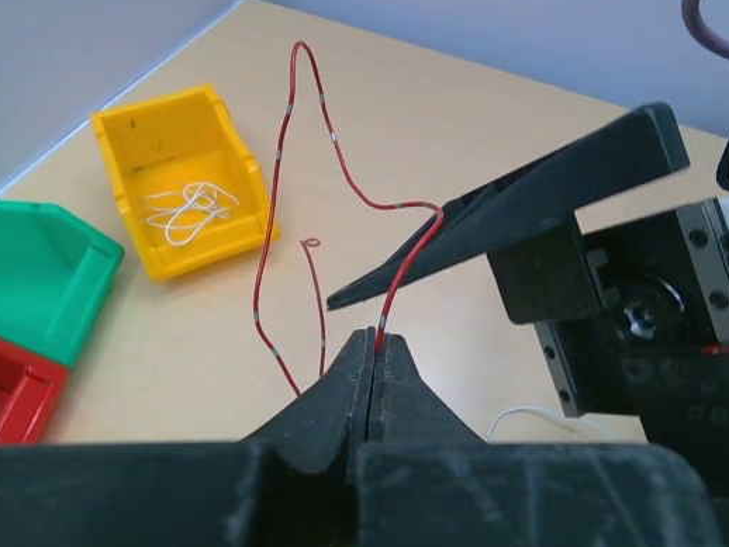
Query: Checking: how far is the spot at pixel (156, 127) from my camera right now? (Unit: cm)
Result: 56.8 centimeters.
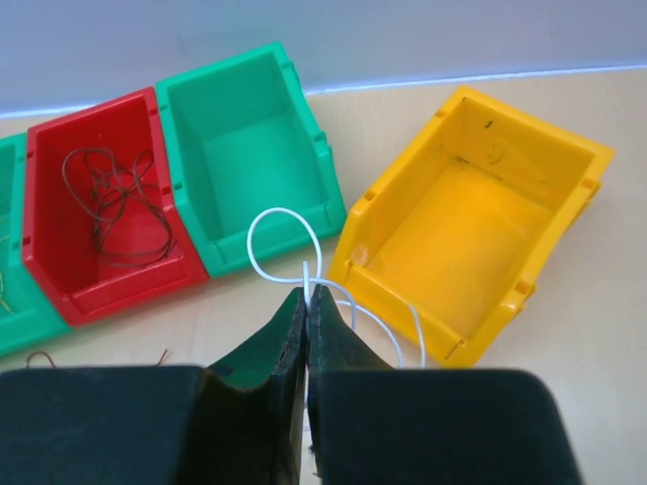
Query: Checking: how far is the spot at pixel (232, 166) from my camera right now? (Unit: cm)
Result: 40.1 centimeters.
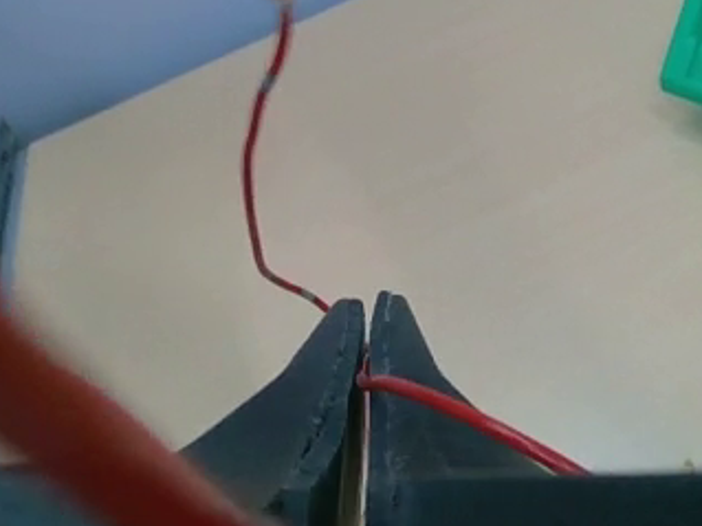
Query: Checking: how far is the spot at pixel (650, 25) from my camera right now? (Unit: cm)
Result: 51.4 centimeters.
